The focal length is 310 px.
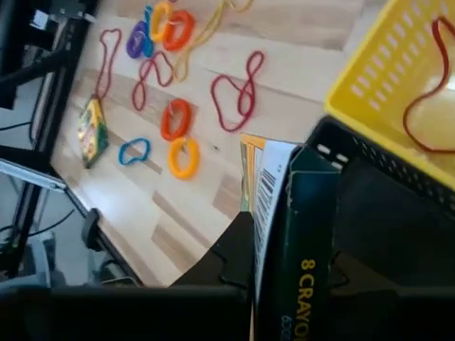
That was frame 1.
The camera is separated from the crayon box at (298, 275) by 5.4 centimetres.
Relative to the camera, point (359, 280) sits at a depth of 5.9 centimetres.
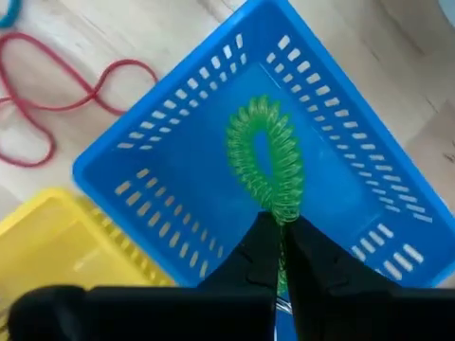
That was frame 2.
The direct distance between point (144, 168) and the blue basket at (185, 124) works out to 3.4 centimetres.
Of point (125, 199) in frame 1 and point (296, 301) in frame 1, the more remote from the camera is point (125, 199) in frame 1.
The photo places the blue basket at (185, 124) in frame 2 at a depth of 17.7 centimetres.
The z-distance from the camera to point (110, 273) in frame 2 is 19.7 centimetres.
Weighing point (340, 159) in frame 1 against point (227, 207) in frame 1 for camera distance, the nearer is point (340, 159) in frame 1.
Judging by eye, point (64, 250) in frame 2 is 19.4 centimetres from the camera.
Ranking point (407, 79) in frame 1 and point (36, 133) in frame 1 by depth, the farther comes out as point (36, 133) in frame 1.
